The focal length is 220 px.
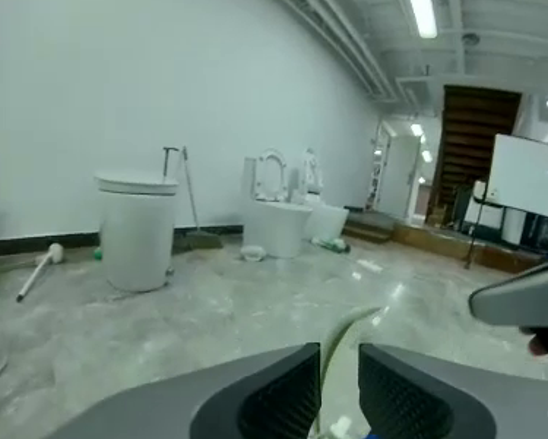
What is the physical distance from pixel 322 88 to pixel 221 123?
5.078 feet

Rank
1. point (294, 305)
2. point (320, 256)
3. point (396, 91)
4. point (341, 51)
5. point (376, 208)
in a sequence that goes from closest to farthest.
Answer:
point (294, 305)
point (320, 256)
point (341, 51)
point (396, 91)
point (376, 208)

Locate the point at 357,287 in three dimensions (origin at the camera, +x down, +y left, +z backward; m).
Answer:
(0.401, -0.477, -1.189)

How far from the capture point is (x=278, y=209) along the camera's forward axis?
1.560 meters

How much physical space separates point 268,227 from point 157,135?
3.447ft

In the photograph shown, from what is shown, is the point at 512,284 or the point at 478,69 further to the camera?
the point at 478,69

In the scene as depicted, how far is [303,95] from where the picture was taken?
2465 millimetres

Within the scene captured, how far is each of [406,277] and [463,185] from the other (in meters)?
3.748

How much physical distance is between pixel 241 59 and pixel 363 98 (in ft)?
8.074

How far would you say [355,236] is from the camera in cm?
283.3

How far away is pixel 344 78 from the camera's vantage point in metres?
2.892

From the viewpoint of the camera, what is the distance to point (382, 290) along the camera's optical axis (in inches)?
45.95

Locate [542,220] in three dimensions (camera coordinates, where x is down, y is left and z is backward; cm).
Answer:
(-16.9, -520.0, -233.7)

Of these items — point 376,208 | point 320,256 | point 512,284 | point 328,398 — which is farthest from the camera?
point 376,208

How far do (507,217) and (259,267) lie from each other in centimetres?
363.5

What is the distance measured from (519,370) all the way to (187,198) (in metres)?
2.296

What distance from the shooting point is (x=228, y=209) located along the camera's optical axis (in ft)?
7.071

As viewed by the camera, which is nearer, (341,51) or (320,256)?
(320,256)

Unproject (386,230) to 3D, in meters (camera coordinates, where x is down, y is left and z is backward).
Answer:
(0.132, -1.531, -2.763)

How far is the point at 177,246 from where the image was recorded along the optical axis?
5.345 ft

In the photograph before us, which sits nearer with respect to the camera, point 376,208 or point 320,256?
point 320,256

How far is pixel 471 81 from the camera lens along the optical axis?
80.85 inches

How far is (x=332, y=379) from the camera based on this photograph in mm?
527
